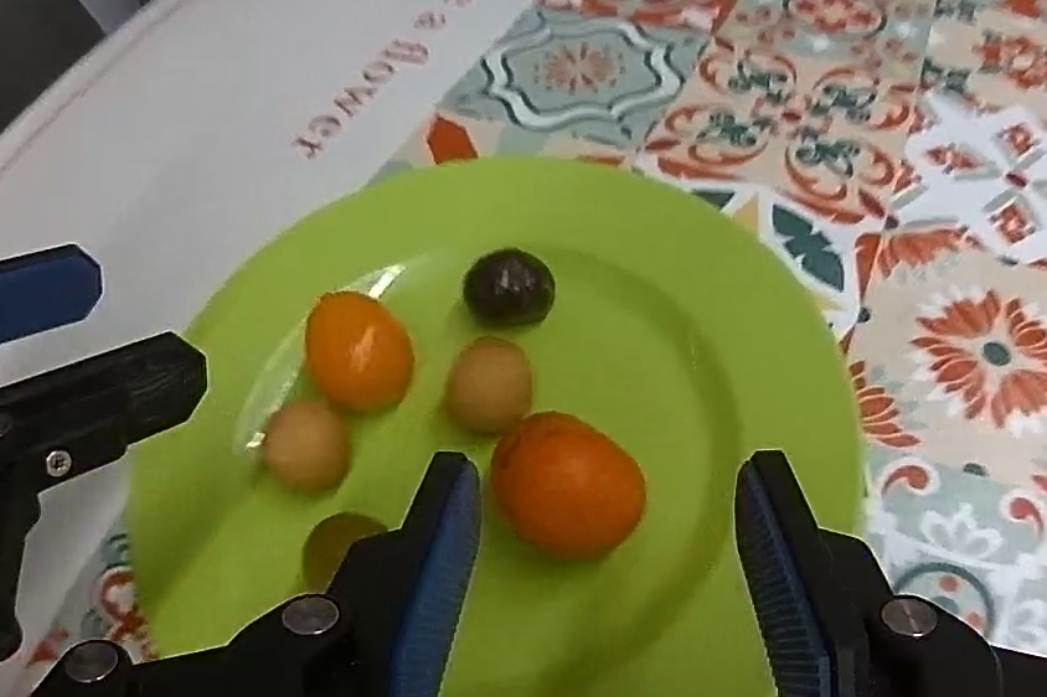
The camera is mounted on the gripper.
**Question:** What displacement of the green plate at x=599, y=679, in camera-frame left/right, up/down and forward/back, would make it coincide with the bigger orange at x=566, y=483? Answer in centimetres. Positive means right and up and forward.
**Answer:** (-0.8, 4.9, 1.2)

**Question:** Is the bigger orange at x=566, y=483 broader than 2.8 cm?
**Answer:** yes

